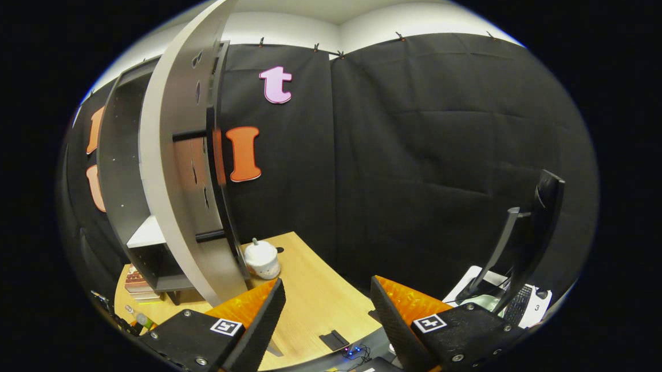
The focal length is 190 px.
- I want to know how far the surface at 431,319 is from the camera. [mm] Leave out the unit.
= 52
- From this vantage point, how far off is the surface at 409,316 (mm)? Leave out the unit.
= 65
- depth of the surface at 234,307
[mm] Leave out the unit.
= 74
- Depth reading at the surface at 384,292 (mm)? Leave out the unit.
= 99
- Kindly provide the distance between the surface at 226,316 and the surface at 245,315. [mm] Leave out the unit.
= 12
- From the camera's point of view, is the surface at 235,301 more than 200 millimetres away? (Y/N)
= N
- Depth reading at the surface at 245,315 (mm)? Leave out the unit.
= 69
